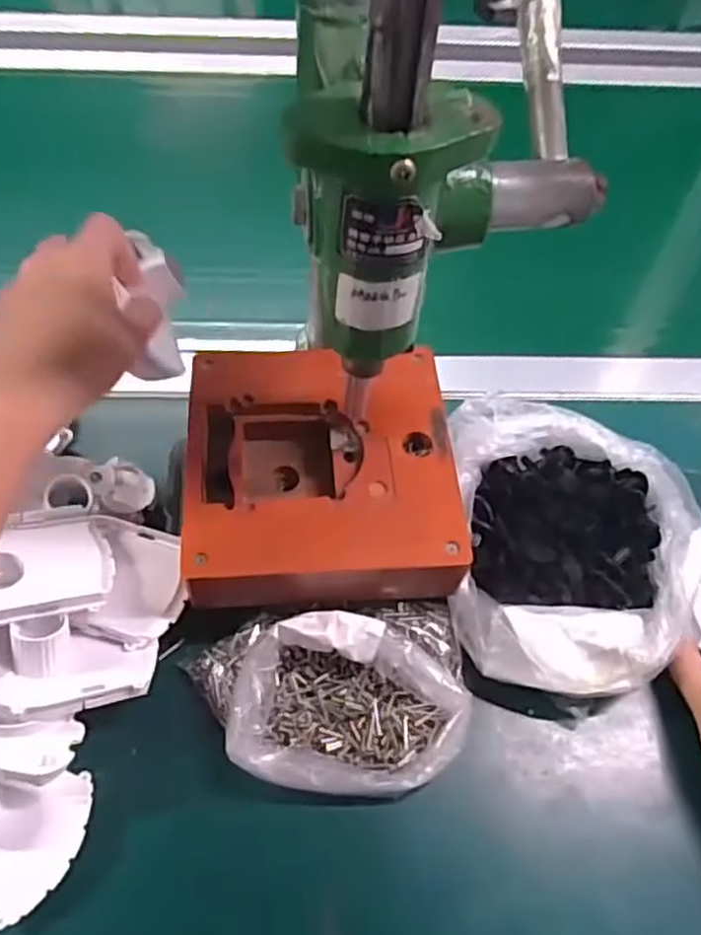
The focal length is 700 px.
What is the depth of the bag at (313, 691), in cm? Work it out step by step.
Edges: (206, 702), (470, 702)
Physical span: about 14.0 cm
Span in pixels = 470 - 206 = 264 px
Distance from the camera = focal length * physical span / span in pixels = 700 * 14.0 / 264 = 37.1 cm
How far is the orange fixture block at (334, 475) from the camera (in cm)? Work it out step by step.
Edges: (180, 507), (465, 507)
Physical span: about 16.8 cm
Span in pixels = 465 - 180 = 285 px
Distance from the camera = focal length * physical span / span in pixels = 700 * 16.8 / 285 = 41.3 cm
